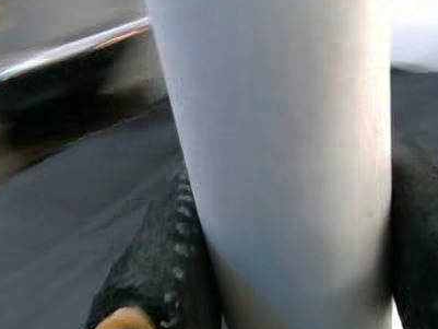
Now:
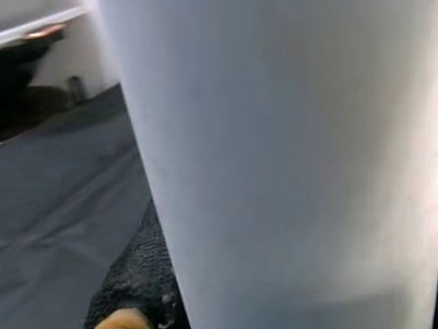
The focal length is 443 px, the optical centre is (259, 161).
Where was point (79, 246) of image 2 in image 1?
hidden
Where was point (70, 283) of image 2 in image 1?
hidden
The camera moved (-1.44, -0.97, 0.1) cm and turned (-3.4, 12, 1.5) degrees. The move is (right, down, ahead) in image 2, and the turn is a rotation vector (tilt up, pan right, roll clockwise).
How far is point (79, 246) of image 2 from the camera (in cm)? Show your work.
Same point in image 1: hidden, so can't triangulate
Depth by eye ≈ 25.9 cm
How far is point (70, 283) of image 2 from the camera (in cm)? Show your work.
Same point in image 1: hidden, so can't triangulate
Depth by eye ≈ 23.6 cm
